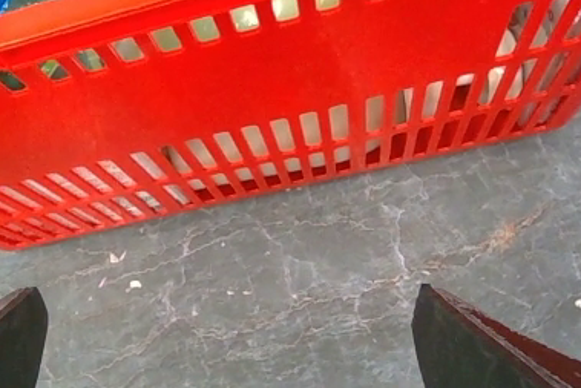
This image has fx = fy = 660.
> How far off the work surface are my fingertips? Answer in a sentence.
I'd estimate 9.9 in.
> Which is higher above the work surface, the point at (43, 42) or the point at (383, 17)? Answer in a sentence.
It's the point at (43, 42).
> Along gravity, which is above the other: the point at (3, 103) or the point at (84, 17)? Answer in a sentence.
The point at (84, 17) is higher.
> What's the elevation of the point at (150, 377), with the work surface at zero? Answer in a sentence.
Its height is 0.0 in.
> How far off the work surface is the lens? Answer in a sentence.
It's 15.4 in up.
